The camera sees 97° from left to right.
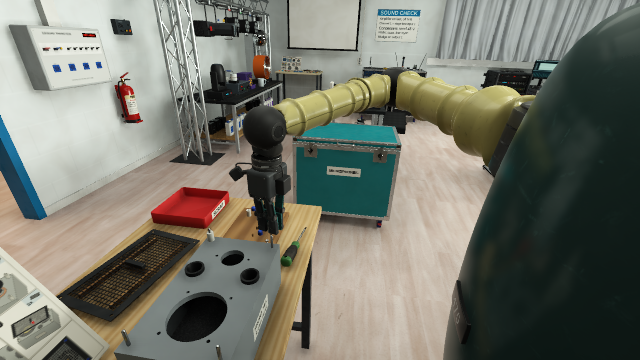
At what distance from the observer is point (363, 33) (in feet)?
18.745

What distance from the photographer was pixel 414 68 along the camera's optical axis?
210.86 inches

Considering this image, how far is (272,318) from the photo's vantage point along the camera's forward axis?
0.667 meters

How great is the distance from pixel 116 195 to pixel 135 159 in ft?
2.402

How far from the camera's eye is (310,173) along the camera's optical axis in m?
2.224

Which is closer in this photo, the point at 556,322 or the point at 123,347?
the point at 556,322

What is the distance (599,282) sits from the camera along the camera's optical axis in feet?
0.502

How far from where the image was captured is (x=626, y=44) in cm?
16.1

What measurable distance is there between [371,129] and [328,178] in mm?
563

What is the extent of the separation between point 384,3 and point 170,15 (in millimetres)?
4056

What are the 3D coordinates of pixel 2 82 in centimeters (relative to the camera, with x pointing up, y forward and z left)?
(70.7, 204.5, 230.1)

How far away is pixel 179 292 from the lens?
566mm

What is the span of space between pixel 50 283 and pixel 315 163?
1875 mm

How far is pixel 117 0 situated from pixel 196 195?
3059 mm

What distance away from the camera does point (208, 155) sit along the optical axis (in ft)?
12.355

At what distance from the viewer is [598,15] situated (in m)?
4.918

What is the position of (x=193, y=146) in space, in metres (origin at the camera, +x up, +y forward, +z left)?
(0.444, 3.742, 1.678)

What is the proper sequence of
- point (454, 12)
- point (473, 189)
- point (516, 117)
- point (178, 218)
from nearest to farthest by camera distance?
point (516, 117) < point (178, 218) < point (473, 189) < point (454, 12)

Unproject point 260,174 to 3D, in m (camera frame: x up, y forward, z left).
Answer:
(0.011, 0.568, 0.120)

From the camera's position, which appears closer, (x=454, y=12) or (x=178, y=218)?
(x=178, y=218)

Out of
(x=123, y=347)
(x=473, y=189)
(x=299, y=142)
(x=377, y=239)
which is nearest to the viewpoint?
(x=123, y=347)

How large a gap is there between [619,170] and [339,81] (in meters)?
6.407

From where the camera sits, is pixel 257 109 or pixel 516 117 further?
pixel 257 109
